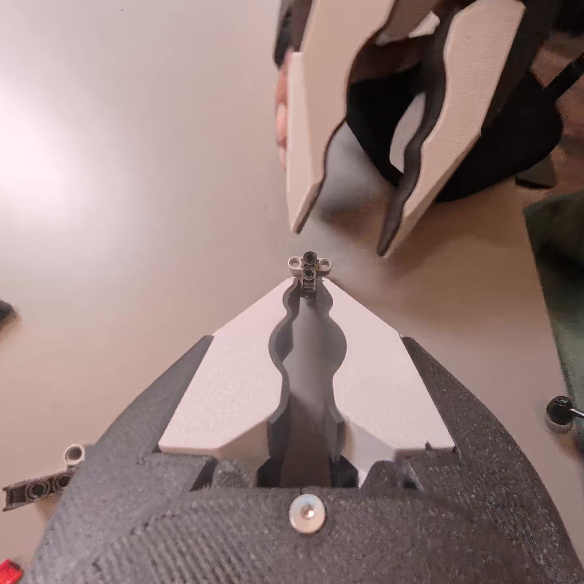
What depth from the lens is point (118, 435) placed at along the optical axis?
0.067 m

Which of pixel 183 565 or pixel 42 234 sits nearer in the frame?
pixel 183 565

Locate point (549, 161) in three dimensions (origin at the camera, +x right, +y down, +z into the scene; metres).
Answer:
(0.330, -0.166, 0.372)

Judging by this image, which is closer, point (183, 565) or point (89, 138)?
point (183, 565)

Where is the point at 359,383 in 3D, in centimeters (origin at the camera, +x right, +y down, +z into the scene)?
(1.8, 2.4, 7.7)

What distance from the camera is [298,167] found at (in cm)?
12.7

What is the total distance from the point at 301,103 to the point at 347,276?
0.297 ft

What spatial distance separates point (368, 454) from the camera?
0.212ft

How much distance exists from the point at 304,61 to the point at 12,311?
0.159 metres

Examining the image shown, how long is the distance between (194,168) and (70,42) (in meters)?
0.106

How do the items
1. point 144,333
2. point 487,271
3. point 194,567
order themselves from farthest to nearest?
point 487,271
point 144,333
point 194,567

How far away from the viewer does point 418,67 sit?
21.1 cm

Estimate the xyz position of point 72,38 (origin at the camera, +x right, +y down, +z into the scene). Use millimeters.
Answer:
(-128, -149, 195)

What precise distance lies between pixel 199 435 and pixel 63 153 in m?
0.177

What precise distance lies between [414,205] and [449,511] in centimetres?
11.5

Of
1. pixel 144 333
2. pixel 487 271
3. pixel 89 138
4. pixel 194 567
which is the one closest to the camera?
pixel 194 567

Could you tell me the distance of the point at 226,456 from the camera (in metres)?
0.062

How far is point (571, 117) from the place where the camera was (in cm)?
153.0

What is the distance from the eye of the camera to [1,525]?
0.114m

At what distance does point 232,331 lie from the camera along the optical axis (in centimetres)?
9.8

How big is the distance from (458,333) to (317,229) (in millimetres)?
108

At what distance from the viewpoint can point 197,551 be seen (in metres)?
0.044
